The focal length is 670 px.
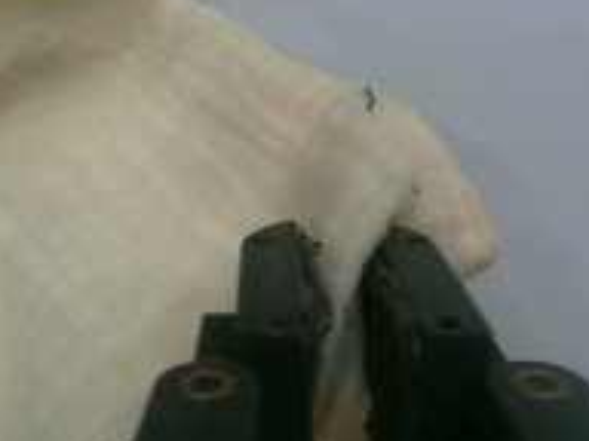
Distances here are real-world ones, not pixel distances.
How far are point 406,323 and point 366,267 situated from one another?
18 mm

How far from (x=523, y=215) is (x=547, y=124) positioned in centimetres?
2.5

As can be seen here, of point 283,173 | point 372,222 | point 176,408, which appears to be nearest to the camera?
point 176,408

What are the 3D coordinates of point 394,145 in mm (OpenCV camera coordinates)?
(17, -13, 114)

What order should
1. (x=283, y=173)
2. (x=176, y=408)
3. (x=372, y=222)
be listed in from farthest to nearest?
(x=283, y=173)
(x=372, y=222)
(x=176, y=408)

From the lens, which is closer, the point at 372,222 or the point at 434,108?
the point at 372,222

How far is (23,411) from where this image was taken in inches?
4.36

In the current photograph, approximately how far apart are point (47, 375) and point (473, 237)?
80 millimetres

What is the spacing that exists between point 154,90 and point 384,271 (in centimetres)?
9.0

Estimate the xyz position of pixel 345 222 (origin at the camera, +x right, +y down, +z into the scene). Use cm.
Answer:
(0.8, 0.0, 10.3)

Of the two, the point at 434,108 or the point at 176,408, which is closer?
the point at 176,408

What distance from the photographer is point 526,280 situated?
13.5cm

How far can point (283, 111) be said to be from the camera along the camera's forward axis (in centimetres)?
13.6

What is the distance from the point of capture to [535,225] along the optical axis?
0.461 ft

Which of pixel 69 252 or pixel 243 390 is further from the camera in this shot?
pixel 69 252

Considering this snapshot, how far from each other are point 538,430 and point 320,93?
8.4cm

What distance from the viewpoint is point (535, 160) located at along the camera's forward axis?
14.8 centimetres

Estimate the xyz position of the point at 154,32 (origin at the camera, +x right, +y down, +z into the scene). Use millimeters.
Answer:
(-34, -46, 162)

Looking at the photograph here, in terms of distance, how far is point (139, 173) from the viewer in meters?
0.143

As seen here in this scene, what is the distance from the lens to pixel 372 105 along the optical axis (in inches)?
5.01

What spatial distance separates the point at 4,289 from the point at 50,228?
0.050ft

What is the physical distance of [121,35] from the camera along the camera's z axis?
16.2cm

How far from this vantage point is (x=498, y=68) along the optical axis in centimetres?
16.0
